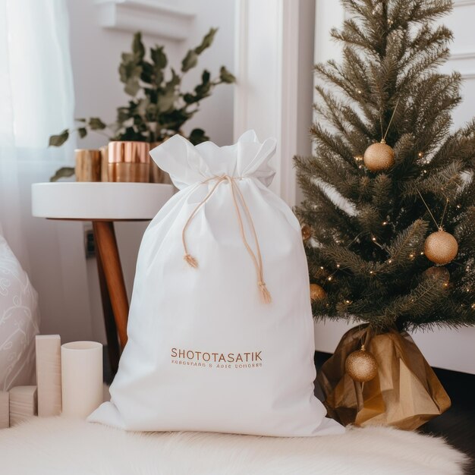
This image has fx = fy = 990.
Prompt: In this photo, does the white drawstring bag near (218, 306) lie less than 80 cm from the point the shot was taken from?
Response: no

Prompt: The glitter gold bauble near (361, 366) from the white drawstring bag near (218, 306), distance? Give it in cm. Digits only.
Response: 32

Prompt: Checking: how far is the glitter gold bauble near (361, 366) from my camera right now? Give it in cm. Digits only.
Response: 180

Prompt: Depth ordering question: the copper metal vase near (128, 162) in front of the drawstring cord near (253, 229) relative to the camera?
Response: no

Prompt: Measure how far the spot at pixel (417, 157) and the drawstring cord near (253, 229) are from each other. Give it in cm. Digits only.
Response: 34

